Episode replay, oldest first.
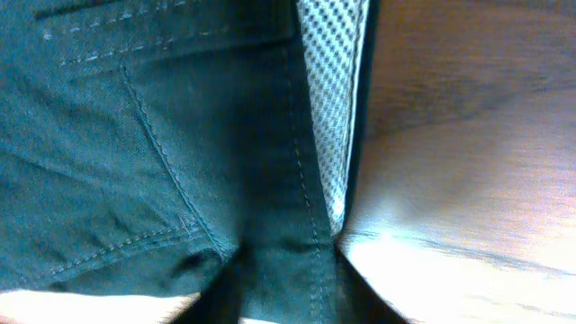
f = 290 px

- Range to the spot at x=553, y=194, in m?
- 0.070 metres
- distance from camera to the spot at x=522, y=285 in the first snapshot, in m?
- 0.088 metres
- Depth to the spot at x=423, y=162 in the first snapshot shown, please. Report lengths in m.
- 0.072 metres
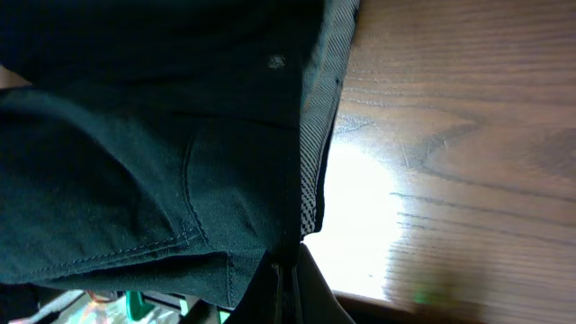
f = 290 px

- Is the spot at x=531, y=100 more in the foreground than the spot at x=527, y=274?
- yep
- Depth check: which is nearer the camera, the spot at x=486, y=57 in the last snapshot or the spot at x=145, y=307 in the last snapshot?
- the spot at x=486, y=57 in the last snapshot
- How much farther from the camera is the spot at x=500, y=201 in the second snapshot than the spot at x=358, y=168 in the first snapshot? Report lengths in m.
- 0.162 metres
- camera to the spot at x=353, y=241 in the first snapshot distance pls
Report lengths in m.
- 0.090 metres
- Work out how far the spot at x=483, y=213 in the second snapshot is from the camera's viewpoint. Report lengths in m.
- 0.245 metres
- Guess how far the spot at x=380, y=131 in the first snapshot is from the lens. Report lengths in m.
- 0.069 metres
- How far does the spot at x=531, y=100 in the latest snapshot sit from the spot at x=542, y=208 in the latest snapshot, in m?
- 0.086 metres
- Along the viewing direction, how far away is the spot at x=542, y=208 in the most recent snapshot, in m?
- 0.228 metres
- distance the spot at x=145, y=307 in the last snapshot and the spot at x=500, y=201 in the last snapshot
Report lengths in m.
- 0.463 metres
